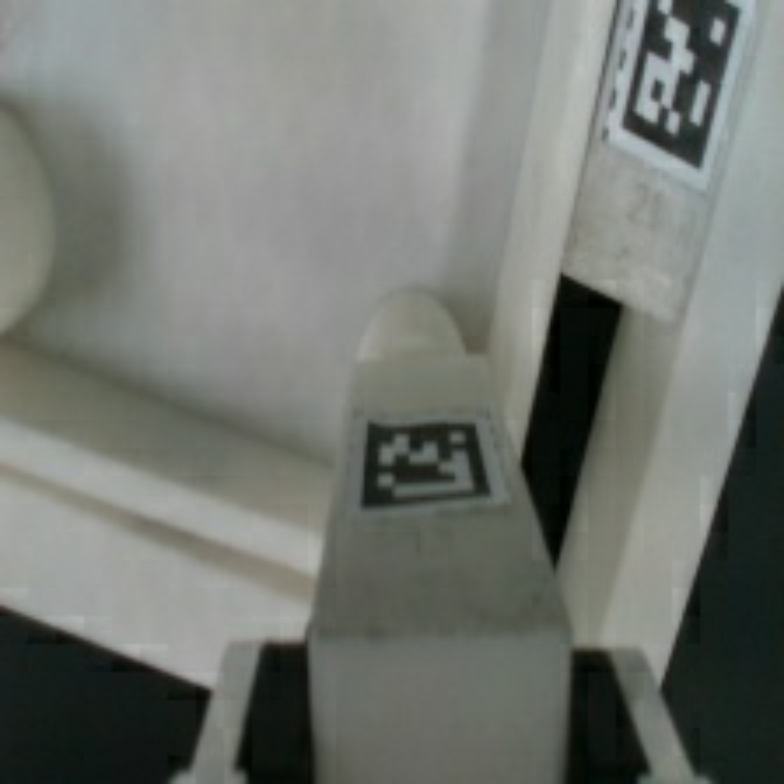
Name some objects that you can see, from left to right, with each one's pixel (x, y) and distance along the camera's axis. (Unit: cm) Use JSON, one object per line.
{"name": "white round object", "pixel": [26, 197], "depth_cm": 13.8}
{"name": "white round object", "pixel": [404, 323], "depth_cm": 14.3}

